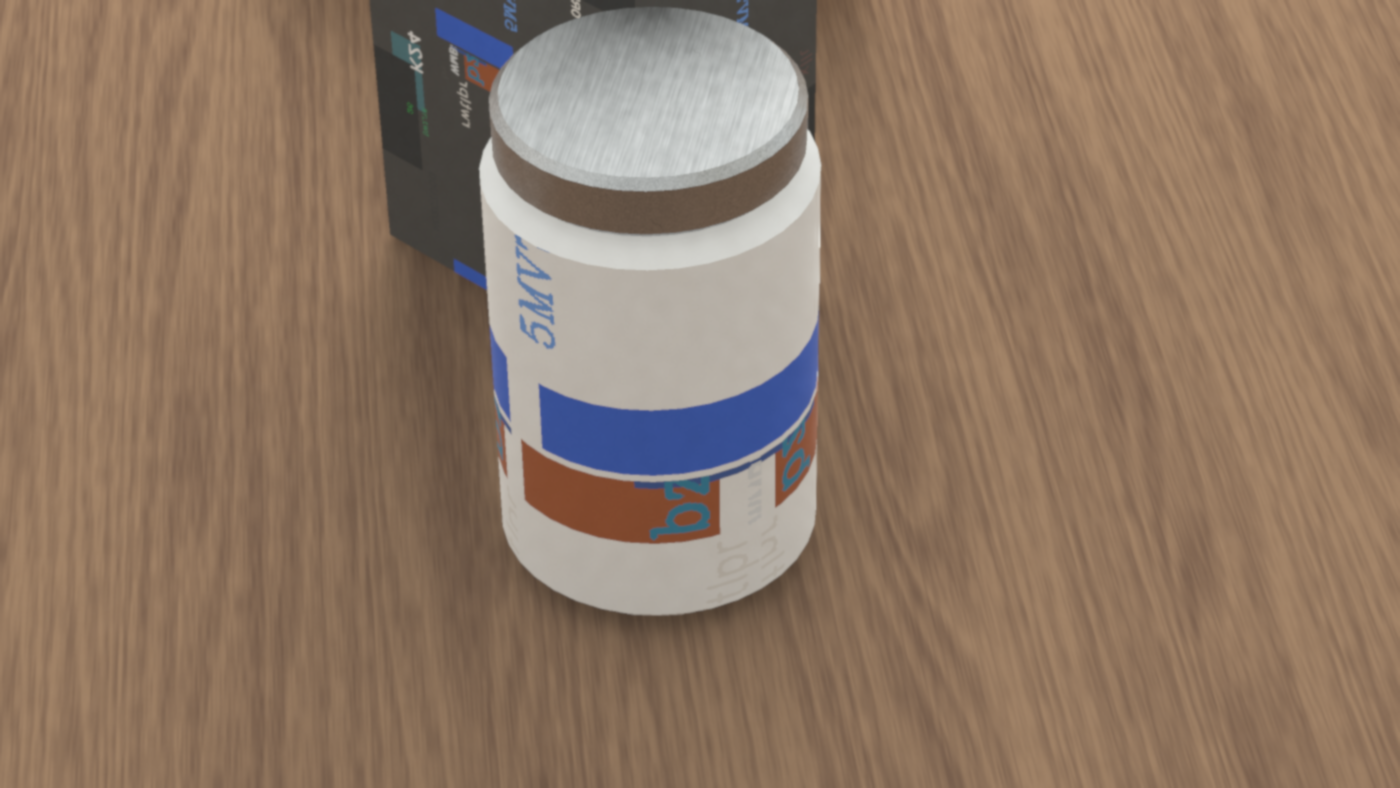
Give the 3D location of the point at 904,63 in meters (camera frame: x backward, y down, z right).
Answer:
(-0.935, -0.092, 0.057)

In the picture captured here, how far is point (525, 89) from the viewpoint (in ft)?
2.33

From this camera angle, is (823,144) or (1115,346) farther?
(823,144)

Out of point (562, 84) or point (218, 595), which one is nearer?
point (562, 84)

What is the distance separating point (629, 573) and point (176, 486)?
12.2 cm

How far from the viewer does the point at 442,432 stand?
0.81 meters

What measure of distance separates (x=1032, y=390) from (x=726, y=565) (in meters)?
0.11

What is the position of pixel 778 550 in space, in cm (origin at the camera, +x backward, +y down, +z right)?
(-76.0, 3.5, 1.8)

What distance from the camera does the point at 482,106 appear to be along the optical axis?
81.8 cm

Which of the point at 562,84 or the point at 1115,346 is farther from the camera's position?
the point at 1115,346

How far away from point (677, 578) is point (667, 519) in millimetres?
18

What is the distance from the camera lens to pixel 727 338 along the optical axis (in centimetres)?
71.0

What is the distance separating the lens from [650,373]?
71.1cm

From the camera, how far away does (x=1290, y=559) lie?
77.6 centimetres

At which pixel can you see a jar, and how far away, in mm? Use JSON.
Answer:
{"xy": [653, 308], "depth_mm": 700}

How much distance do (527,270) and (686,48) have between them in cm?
6.0

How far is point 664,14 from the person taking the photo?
2.398 feet

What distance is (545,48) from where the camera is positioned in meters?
0.72
